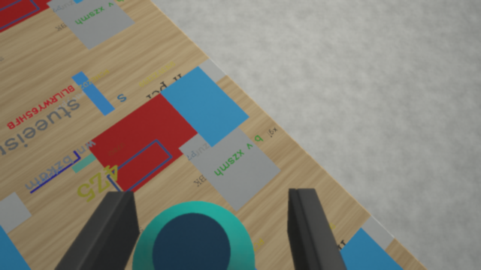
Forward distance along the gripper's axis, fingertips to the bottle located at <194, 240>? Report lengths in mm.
Around 16mm forward.
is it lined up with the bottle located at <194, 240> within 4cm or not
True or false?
true
